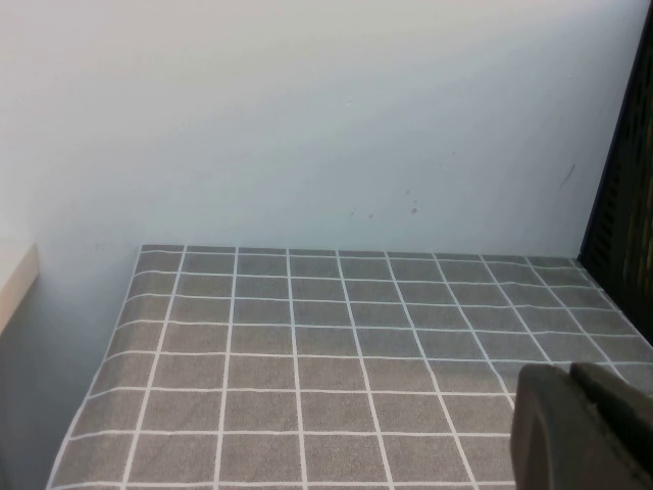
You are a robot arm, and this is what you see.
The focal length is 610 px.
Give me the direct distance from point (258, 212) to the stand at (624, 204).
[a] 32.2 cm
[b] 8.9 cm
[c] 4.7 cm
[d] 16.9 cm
a
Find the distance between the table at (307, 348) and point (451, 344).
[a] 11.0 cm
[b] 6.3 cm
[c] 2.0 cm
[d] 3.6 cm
a
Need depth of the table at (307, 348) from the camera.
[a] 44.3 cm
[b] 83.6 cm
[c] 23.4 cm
a
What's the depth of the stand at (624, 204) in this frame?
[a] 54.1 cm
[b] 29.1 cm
a
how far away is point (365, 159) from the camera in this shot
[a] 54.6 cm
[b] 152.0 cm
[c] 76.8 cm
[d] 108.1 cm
a
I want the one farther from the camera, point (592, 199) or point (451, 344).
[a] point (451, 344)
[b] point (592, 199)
b
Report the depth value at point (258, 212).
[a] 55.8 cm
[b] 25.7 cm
a
